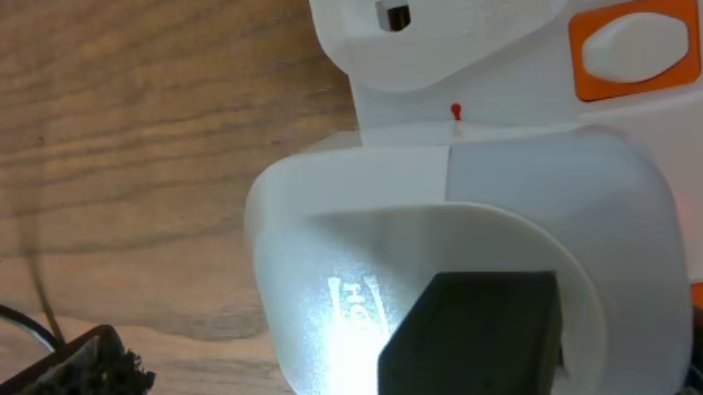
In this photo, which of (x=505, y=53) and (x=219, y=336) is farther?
(x=219, y=336)

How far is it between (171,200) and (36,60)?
6.6 centimetres

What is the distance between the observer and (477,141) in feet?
0.247

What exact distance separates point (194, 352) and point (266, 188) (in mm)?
121

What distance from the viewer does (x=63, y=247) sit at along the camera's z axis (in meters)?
0.193

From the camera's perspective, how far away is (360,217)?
0.076m

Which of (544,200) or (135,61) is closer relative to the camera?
(544,200)

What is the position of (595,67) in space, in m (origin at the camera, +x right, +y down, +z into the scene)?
(0.041, -0.022, 0.084)

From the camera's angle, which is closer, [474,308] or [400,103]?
[474,308]

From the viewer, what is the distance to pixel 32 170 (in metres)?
0.185

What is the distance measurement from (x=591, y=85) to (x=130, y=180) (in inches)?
5.61

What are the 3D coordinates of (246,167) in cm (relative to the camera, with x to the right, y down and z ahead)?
(-3.1, -0.9, 15.0)

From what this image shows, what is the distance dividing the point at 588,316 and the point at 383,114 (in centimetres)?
5.3

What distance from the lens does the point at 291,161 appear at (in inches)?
3.34

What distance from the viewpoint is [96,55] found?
0.515ft

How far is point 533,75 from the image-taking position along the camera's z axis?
0.085 meters

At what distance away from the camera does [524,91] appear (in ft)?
0.285

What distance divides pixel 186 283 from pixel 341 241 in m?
0.113

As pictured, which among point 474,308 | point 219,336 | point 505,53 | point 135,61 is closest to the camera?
point 474,308

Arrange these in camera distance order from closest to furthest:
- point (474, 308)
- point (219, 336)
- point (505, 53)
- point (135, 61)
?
point (474, 308)
point (505, 53)
point (135, 61)
point (219, 336)

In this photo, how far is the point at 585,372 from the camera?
0.070 metres

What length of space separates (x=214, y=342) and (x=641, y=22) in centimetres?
15.8

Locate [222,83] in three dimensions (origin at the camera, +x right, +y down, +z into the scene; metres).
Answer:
(-0.037, -0.033, 0.143)
